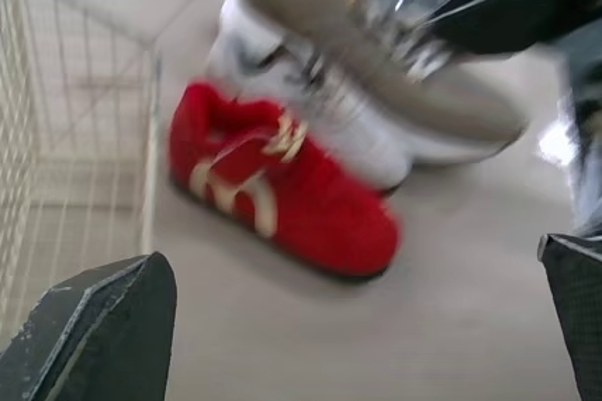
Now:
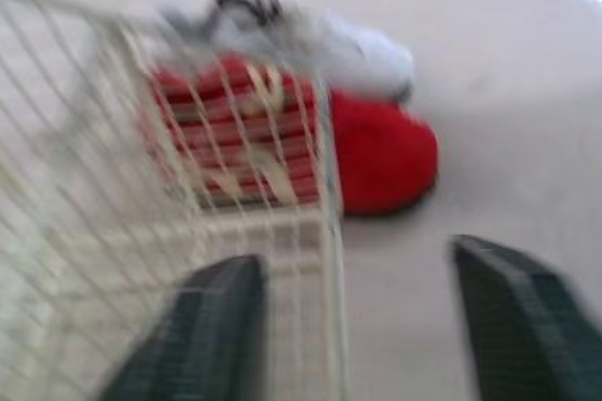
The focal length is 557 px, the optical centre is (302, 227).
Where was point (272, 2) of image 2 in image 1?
[321, 71]
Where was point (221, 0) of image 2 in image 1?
[281, 49]
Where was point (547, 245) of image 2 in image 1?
[446, 357]
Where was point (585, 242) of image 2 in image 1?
[475, 367]
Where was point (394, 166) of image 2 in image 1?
[357, 244]
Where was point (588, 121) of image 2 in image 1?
[519, 275]
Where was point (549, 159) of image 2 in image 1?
[477, 291]
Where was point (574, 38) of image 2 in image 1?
[538, 205]
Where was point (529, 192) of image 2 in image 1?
[451, 310]
